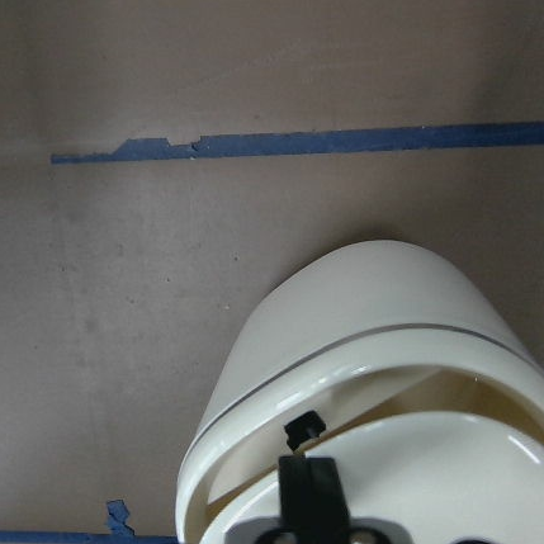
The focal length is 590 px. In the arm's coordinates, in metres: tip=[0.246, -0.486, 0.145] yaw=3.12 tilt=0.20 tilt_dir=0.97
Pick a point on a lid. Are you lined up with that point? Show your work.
Lid: pixel (438, 467)
Spot straight below the gripper: (308, 456)
Offset right in the picture ≈ 0.037 m
Offset up in the picture ≈ 0.002 m
Picture right, in the arm's axes = (cos(yaw), sin(yaw)) = (cos(3.12), sin(3.12)) = (-1.000, 0.022)
Picture up, in the arm's axes = (-sin(yaw), cos(yaw)) = (-0.022, -1.000)
Move = offset right × picture right + offset up × picture up = 0.037 × (-1.000, 0.022) + 0.002 × (-0.022, -1.000) = (-0.037, -0.001) m
Target = tip + move = (0.246, -0.486) + (-0.037, -0.001) = (0.209, -0.487) m
Distance to move = √((-0.037)² + (-0.001)²) = 0.037 m
Lined up (within 0.02 m)? 0.037 ≥ 0.02, so no
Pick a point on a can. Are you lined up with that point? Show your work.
Can: pixel (363, 293)
Spot straight below the gripper: (308, 456)
Offset right in the picture ≈ 0.018 m
Offset up in the picture ≈ 0.037 m
Picture right, in the arm's axes = (cos(yaw), sin(yaw)) = (cos(3.12), sin(3.12)) = (-1.000, 0.022)
Picture up, in the arm's axes = (-sin(yaw), cos(yaw)) = (-0.022, -1.000)
Move = offset right × picture right + offset up × picture up = 0.018 × (-1.000, 0.022) + 0.037 × (-0.022, -1.000) = (-0.019, -0.037) m
Target = tip + move = (0.246, -0.486) + (-0.019, -0.037) = (0.227, -0.523) m
Distance to move = √((-0.019)² + (-0.037)²) = 0.042 m
Lined up (within 0.02 m)? 0.042 ≥ 0.02, so no
